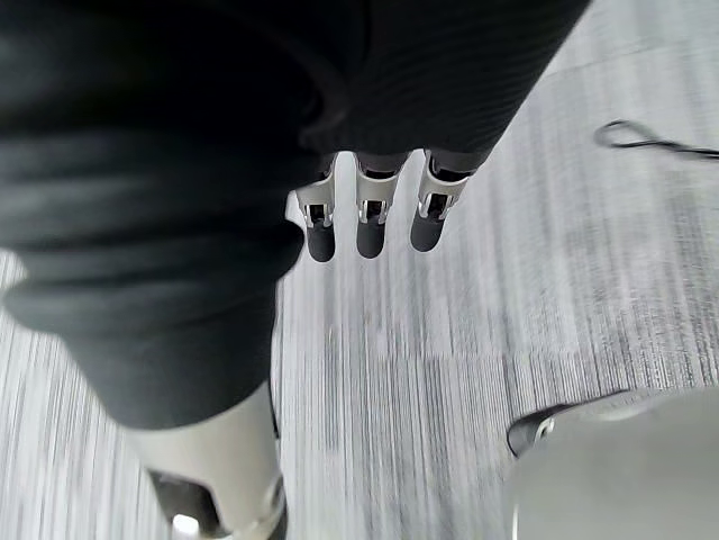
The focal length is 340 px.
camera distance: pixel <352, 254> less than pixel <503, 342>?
no

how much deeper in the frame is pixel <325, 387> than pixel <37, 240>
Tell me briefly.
Around 59.4 cm deeper.

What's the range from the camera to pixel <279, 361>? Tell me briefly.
70.8 cm from the camera.

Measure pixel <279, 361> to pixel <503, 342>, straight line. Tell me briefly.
Just about 43.0 cm.

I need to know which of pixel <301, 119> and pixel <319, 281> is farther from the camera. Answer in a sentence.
Pixel <319, 281> is the farther one.

